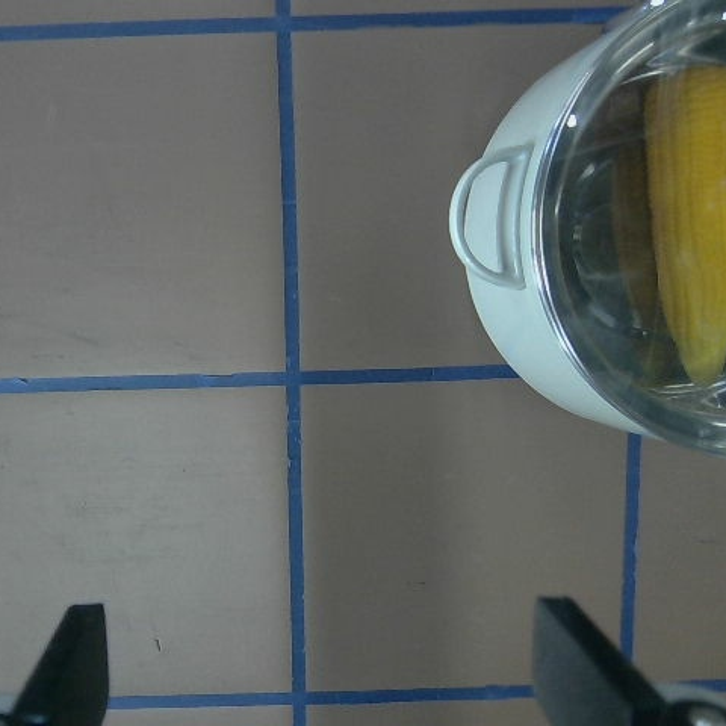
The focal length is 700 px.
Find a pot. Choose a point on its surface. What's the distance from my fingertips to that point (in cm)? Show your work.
Where the fingertips would meet: at (313, 616), depth ≈ 16.0 cm
Pot: at (513, 303), depth ≈ 39.8 cm
Forward = object depth - fingertip depth = 39.8 - 16.0 = 23.8 cm
Right of the fingertips ≈ 13.1 cm
Down from the fingertips ≈ -9.2 cm
Distance = sqrt(forward^2 + right^2 + down^2) = sqrt(23.8^2 + 13.1^2 + (-9.2)^2) = 28.7 cm
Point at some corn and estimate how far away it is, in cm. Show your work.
Position in the image: (699, 229)
Opposite edges: (692, 68), (692, 380)
Apparent size = 380 - 68 = 312 px
Physical size ≈ 17.7 cm
Depth = focal length * physical size / apparent size = 700 * 17.7 / 312 = 39.7 cm
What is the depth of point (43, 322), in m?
0.488
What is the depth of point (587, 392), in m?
0.373
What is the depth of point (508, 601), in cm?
50.8
